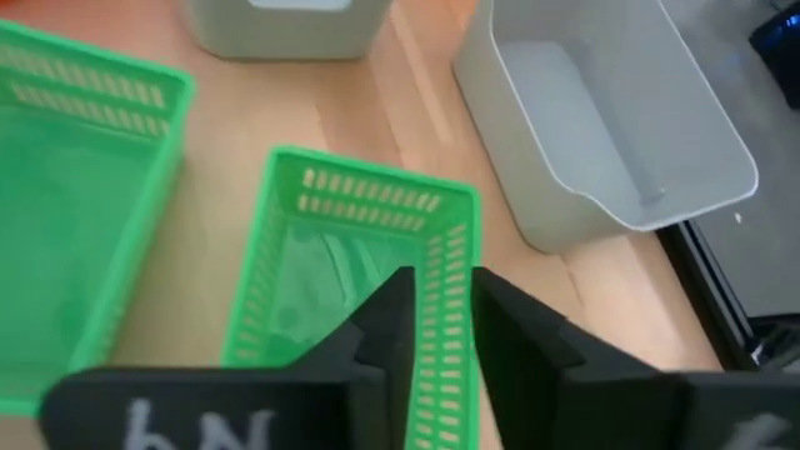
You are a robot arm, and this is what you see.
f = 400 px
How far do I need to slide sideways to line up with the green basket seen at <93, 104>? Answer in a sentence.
Measured left/right from the fingertips, the green basket seen at <93, 104> sits 16.8 cm left.

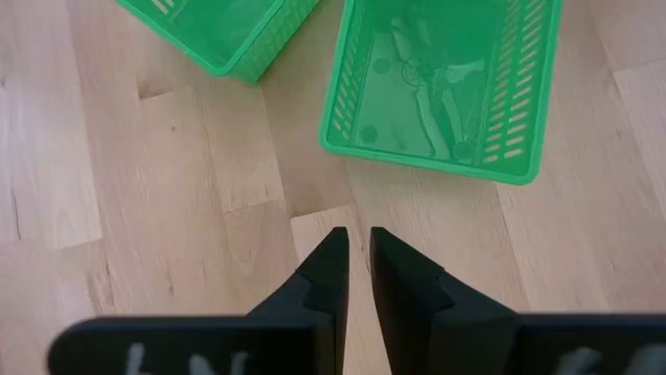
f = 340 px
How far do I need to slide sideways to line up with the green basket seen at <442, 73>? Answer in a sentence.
Measured left/right from the fingertips, the green basket seen at <442, 73> sits 6.6 cm right.

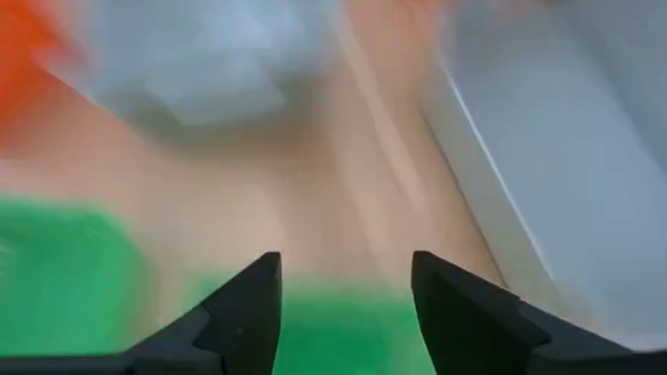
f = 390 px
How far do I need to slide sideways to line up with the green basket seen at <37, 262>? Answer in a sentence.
Measured left/right from the fingertips, the green basket seen at <37, 262> sits 18.0 cm left.

